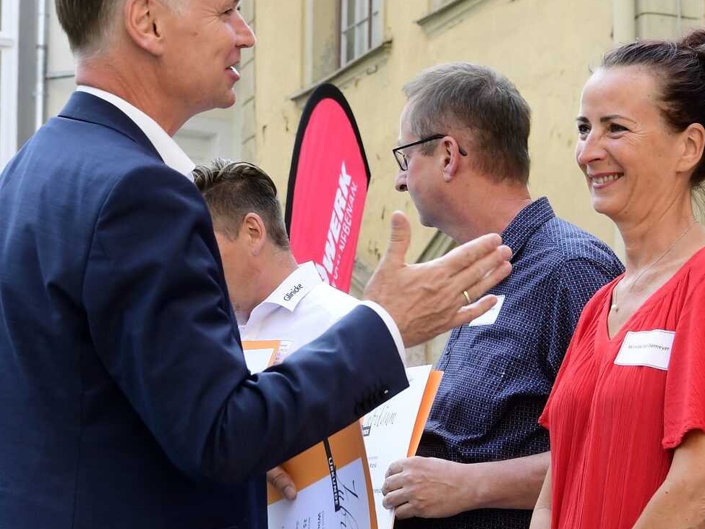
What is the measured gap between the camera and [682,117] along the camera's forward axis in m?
2.99

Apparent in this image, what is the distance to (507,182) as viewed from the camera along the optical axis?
3.76m

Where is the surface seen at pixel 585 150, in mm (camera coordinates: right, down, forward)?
(494, -241, 3045)

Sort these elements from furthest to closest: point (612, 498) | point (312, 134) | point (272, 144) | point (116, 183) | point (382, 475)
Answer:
1. point (272, 144)
2. point (312, 134)
3. point (382, 475)
4. point (612, 498)
5. point (116, 183)

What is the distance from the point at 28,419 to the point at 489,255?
0.77 metres

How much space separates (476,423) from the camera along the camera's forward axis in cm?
332

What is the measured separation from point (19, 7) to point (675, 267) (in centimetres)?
1369

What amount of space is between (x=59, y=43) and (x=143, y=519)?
1423 centimetres

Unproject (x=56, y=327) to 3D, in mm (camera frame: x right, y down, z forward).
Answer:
(-439, 93, 2160)

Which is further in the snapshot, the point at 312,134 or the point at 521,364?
the point at 312,134

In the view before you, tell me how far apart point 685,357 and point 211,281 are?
3.14ft

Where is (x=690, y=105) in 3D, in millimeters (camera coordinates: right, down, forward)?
(709, -333, 2994)

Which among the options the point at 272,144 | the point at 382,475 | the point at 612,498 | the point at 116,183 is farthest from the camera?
the point at 272,144

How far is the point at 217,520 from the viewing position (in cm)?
224

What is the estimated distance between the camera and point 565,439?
287 centimetres

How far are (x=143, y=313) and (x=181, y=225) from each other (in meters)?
0.15

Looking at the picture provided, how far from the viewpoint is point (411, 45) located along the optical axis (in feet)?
39.5

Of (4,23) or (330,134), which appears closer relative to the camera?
(330,134)

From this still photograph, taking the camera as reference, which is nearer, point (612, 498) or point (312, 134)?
point (612, 498)

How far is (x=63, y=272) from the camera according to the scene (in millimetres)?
2140

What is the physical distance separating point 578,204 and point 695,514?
23.5ft

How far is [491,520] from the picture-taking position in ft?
10.9

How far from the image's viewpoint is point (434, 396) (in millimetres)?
3379
